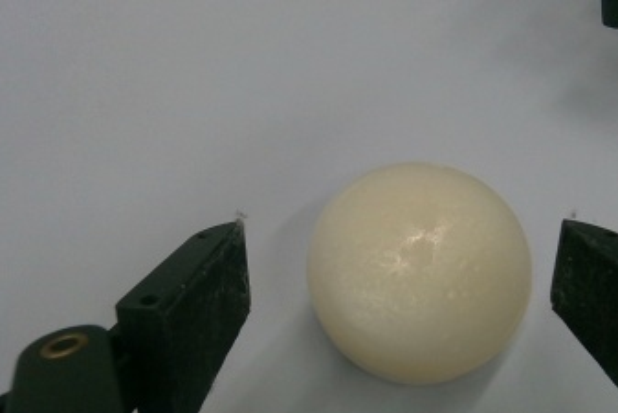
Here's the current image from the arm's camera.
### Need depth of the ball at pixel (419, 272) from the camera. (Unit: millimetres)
108 millimetres

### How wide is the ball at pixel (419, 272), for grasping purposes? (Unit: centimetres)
6.5 centimetres

